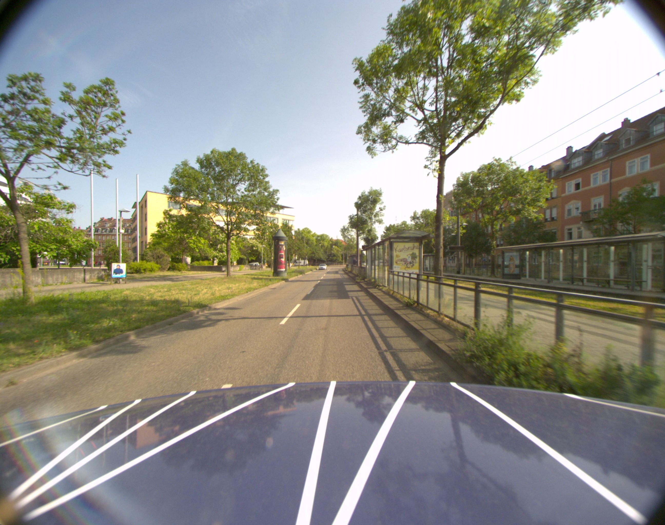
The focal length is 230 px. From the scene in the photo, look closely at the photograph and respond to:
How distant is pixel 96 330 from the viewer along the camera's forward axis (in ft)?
17.9

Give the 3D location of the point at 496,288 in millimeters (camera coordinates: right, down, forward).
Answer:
(10535, 1505, 15111)

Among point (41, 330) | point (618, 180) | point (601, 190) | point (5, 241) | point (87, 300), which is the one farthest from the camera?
point (601, 190)

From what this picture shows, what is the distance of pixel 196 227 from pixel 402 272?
52.5ft

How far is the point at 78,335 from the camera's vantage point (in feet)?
16.4

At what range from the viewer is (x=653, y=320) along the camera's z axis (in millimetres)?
6968

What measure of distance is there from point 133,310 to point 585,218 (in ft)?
161

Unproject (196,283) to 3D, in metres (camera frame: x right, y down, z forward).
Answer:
(-9.20, 1.26, 15.66)

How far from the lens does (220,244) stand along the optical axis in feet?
127

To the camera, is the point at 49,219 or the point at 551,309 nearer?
the point at 551,309

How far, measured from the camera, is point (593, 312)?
25.9ft

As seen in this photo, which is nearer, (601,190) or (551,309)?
(551,309)

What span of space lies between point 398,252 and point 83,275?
60.6 feet

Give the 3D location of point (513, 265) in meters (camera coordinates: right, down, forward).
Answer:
(14.18, 0.05, 18.46)

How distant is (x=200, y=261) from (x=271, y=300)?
30.9 m

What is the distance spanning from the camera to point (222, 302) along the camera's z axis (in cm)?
957

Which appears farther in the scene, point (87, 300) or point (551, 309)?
point (551, 309)

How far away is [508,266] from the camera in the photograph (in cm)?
1843

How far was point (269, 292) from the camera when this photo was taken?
14133 mm

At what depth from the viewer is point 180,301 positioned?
9.44 metres

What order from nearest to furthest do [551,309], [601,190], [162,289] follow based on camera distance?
1. [551,309]
2. [162,289]
3. [601,190]

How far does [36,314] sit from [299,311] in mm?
7231

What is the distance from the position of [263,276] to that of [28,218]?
17004mm
